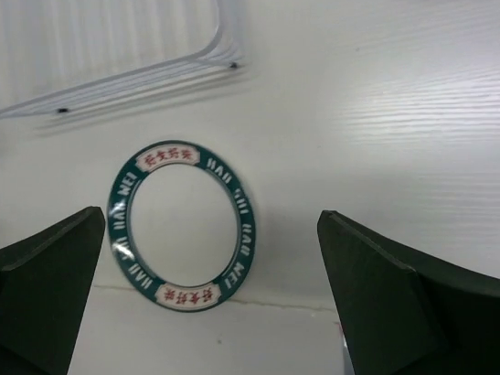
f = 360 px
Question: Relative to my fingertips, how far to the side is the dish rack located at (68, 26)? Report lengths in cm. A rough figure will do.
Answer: With respect to the gripper tips, the lateral displacement of the dish rack located at (68, 26) is 18cm left.

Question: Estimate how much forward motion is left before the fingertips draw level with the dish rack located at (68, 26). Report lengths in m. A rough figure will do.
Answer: The forward offset of the dish rack located at (68, 26) from the gripper's fingertips along the tool axis is 0.35m.

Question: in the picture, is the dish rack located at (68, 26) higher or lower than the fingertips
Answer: The dish rack located at (68, 26) is higher in the picture.

